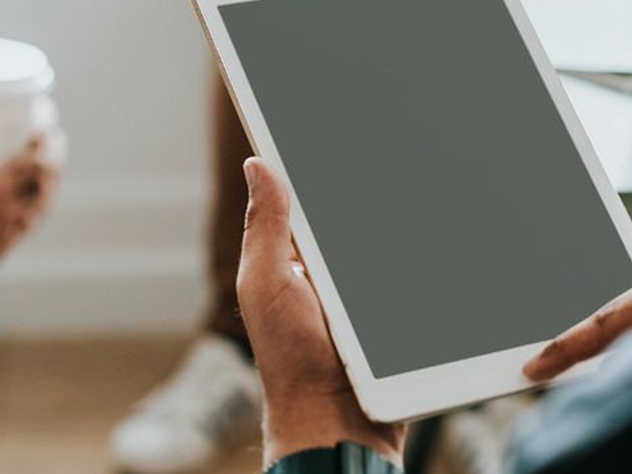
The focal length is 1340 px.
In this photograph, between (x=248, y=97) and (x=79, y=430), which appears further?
(x=79, y=430)

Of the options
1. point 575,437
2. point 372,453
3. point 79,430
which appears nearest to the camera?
point 575,437

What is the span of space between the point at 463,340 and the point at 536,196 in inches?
4.3

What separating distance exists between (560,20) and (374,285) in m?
0.44

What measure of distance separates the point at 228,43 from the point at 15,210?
1.68 feet

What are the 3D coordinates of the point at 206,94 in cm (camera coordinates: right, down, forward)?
(-17, -22, 203)

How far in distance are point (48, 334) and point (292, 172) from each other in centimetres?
137

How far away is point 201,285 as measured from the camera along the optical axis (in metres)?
2.10

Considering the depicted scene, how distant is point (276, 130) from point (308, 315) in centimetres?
11

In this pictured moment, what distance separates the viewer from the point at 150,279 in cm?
209

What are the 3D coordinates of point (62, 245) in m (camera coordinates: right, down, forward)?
(-0.39, 0.01, 2.08)

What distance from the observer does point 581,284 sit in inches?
32.2

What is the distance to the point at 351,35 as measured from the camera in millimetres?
849

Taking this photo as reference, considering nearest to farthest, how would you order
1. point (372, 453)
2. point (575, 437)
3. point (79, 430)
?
point (575, 437)
point (372, 453)
point (79, 430)

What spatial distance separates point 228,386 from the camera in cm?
183

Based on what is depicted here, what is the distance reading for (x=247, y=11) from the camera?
84 cm

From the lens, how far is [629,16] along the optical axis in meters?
1.15

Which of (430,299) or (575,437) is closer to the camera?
(575,437)

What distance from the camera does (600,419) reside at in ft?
1.32

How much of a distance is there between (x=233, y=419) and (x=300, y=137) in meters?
1.05

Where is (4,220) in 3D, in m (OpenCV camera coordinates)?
(-0.29, -0.02, 1.26)

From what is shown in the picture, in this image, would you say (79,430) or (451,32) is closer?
(451,32)

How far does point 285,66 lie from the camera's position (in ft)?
2.72
